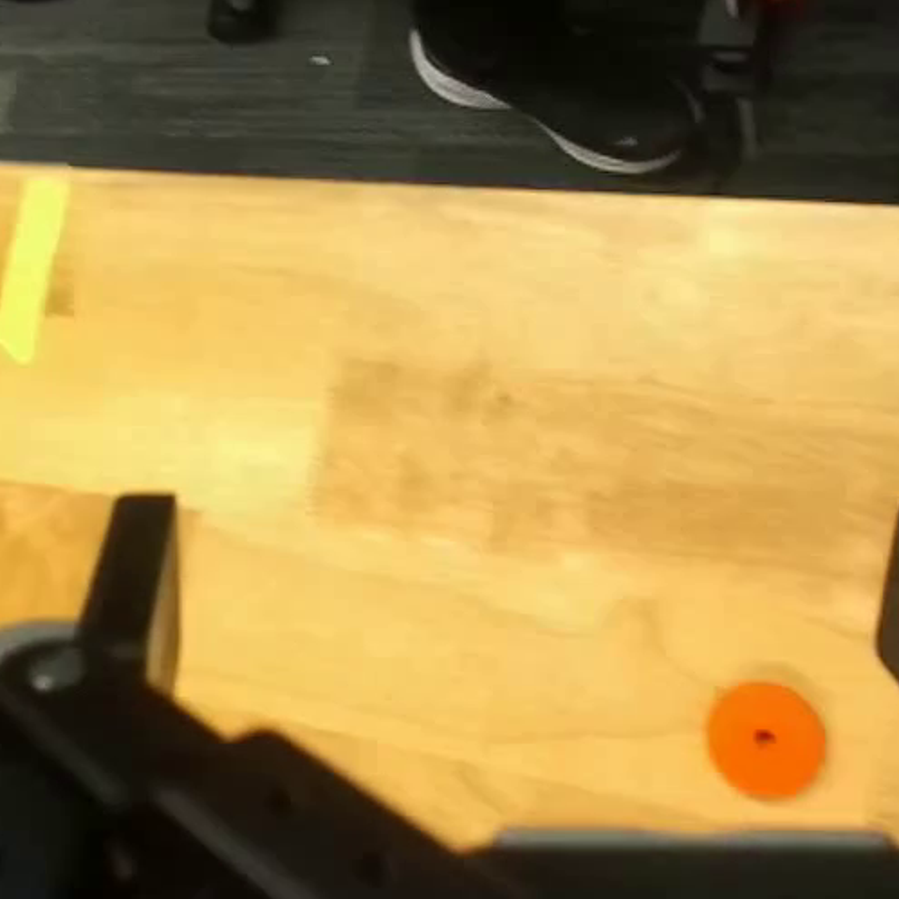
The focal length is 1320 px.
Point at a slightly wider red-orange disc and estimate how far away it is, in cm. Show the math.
Pixel: (769, 741)
Edge pixels: (708, 741), (825, 741)
Size in the image = 825 - 708 = 117 px
Physical size ≈ 3.7 cm
Distance from the camera = focal length · physical size / size in the image = 1320 · 3.7 / 117 = 41.7 cm
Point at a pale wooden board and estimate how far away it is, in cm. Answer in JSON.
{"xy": [544, 425], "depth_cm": 50.9}
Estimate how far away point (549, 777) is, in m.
0.480
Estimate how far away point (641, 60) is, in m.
1.266
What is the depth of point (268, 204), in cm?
57.7
